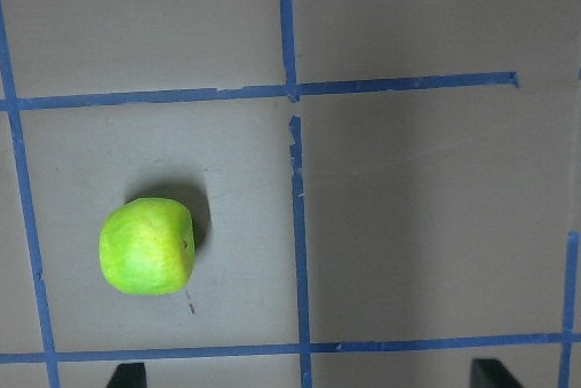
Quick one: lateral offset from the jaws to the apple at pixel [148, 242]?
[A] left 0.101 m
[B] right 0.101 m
[A] left 0.101 m
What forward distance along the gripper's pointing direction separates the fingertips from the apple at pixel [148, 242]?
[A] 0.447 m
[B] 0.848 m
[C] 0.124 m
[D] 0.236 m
[D] 0.236 m
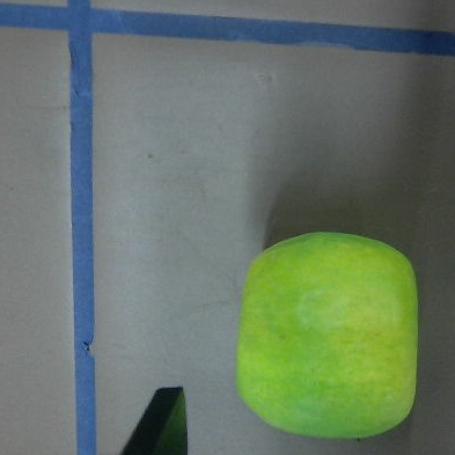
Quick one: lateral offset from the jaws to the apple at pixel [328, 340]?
Left 0.004 m.
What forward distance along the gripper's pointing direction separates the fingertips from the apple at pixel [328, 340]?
0.024 m.
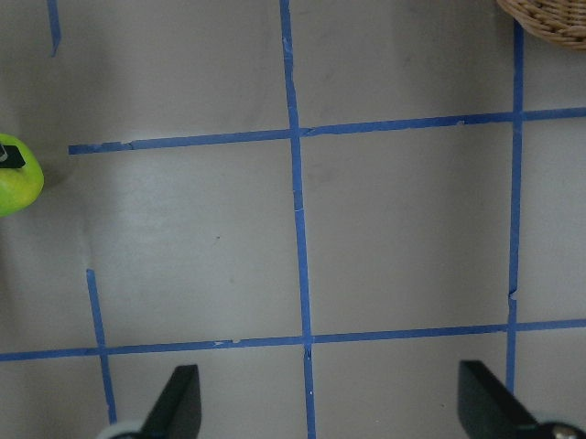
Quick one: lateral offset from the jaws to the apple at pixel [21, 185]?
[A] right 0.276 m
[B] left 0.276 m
[B] left 0.276 m
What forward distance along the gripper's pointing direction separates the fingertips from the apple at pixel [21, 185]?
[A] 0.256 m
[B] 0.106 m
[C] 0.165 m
[A] 0.256 m
